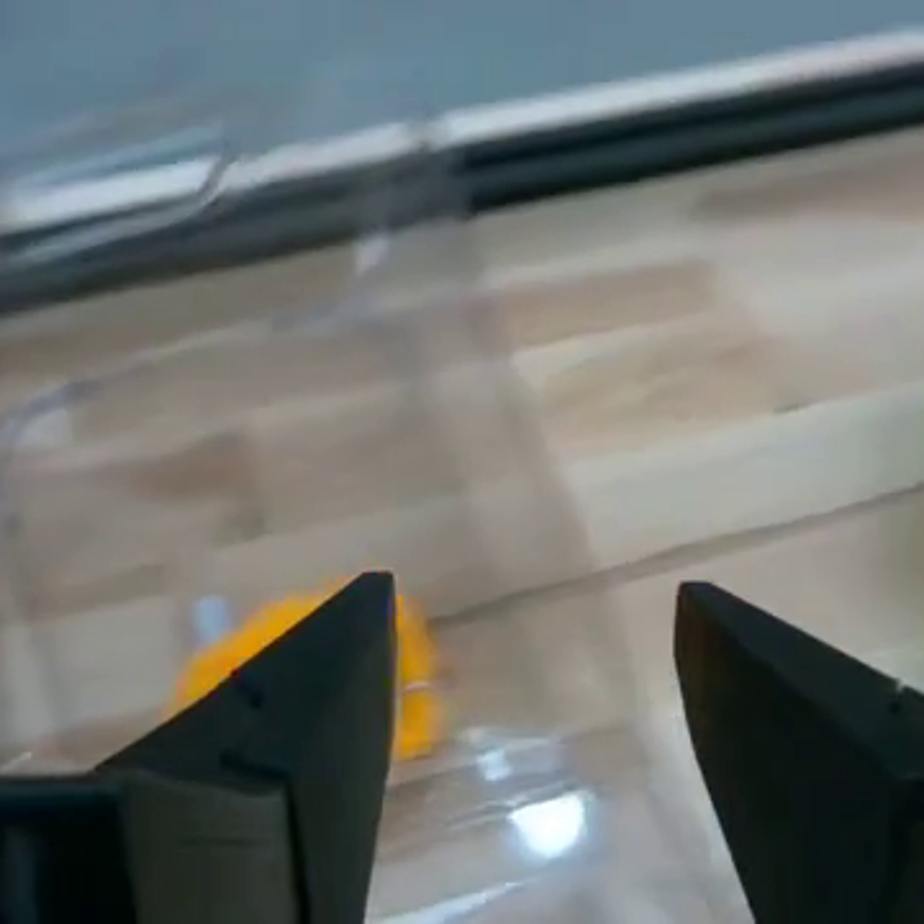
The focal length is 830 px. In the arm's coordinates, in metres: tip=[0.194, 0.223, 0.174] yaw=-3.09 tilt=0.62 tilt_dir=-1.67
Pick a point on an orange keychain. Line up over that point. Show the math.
Orange keychain: at (417, 701)
Spot straight below the gripper: (450, 664)
Error right in the image ≈ -0.012 m
Error up in the image ≈ -0.011 m
Image right, in the arm's axes = (cos(yaw), sin(yaw)) = (cos(-3.09), sin(-3.09)) = (-0.999, -0.052)
Image up, in the arm's axes = (-sin(yaw), cos(yaw)) = (0.052, -0.999)
Move = error right × image right + error up × image up = -0.012 × (-0.999, -0.052) + (-0.011) × (0.052, -0.999) = (0.011, 0.012) m
New position = tip + move = (0.194, 0.223) + (0.011, 0.012) = (0.205, 0.235) m
Distance to move = √(0.011² + 0.012²) = 0.016 m
Lined up before moving (within 0.02 m)? 0.016 < 0.02, so yes
